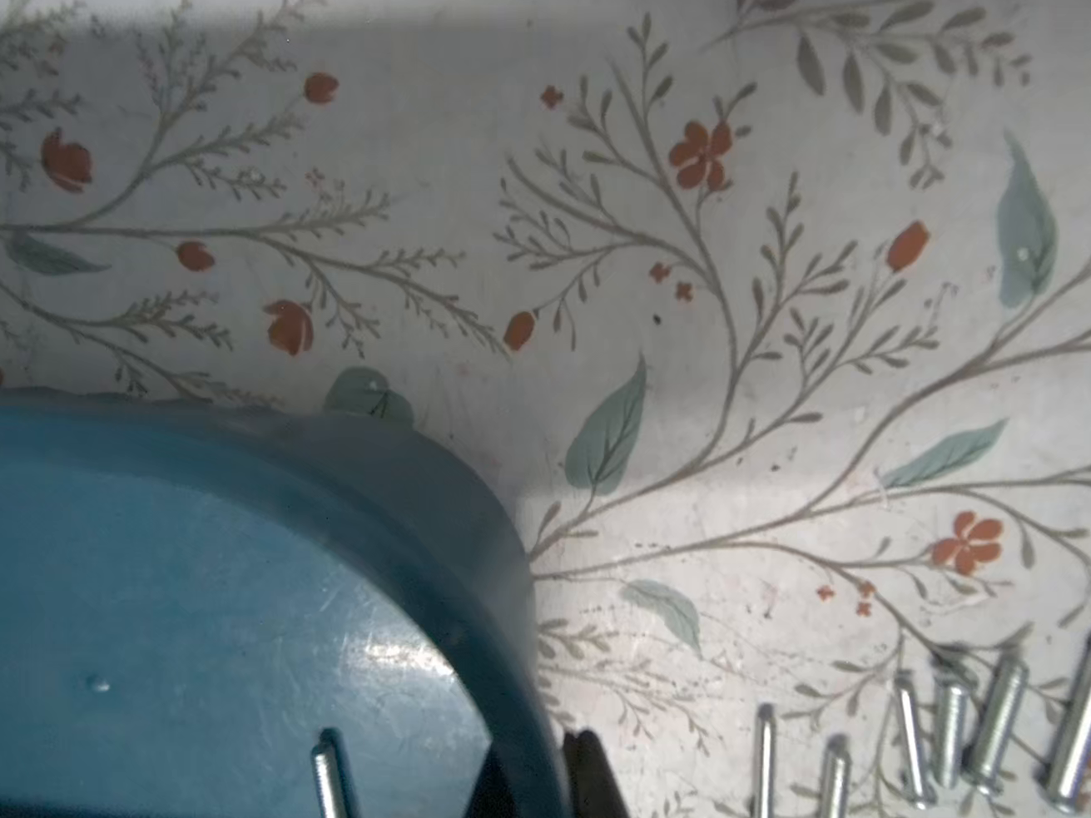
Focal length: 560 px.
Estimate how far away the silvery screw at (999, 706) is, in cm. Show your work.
Physical size: about 3.6 cm
Edges: (979, 791), (1013, 652)
Apparent size = sqrt((1013 - 979)^2 + (791 - 652)^2) = 143 px
Depth = focal length * physical size / apparent size = 560 * 3.6 / 143 = 14.1 cm
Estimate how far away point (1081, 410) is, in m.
0.128
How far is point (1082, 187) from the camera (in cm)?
11.7
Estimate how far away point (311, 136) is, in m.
0.119
